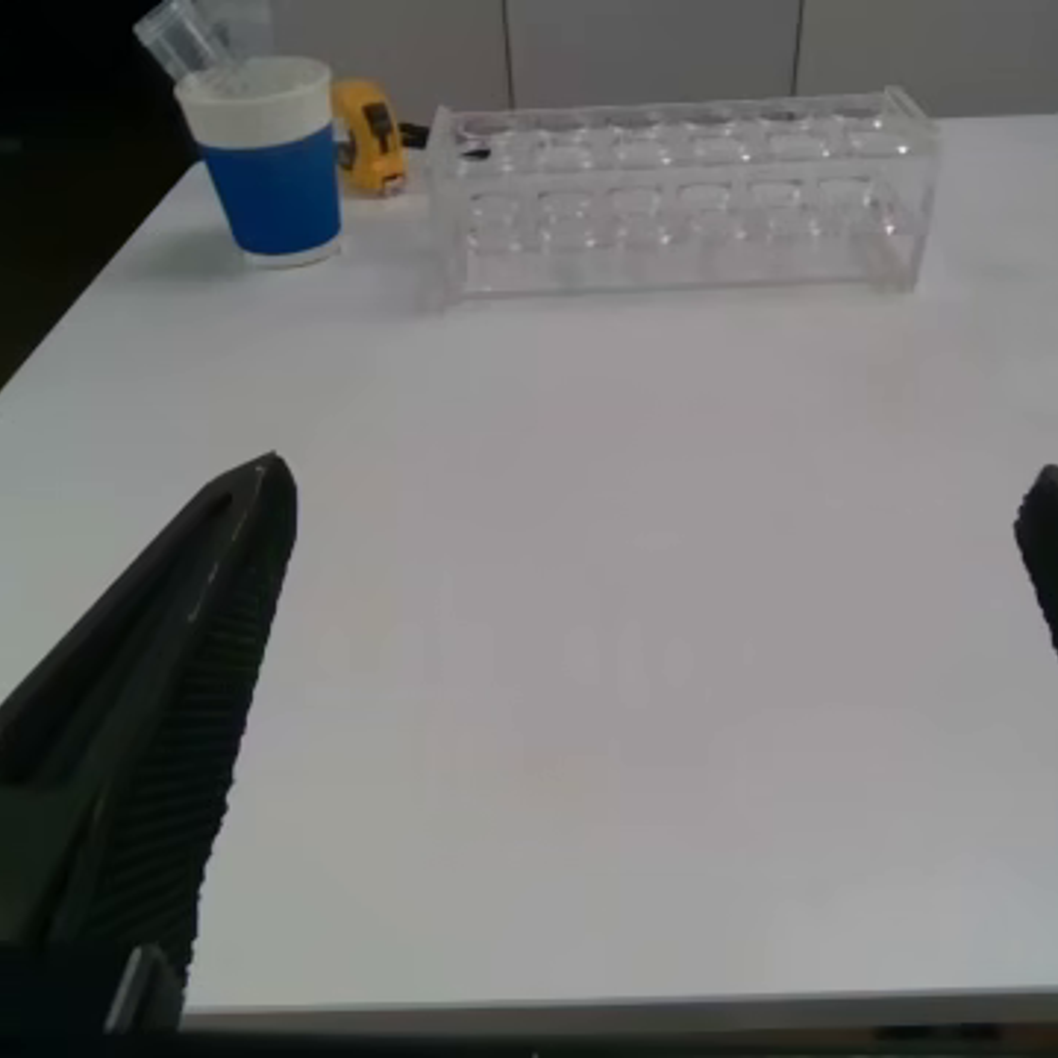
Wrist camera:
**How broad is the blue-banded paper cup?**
0.065 meters

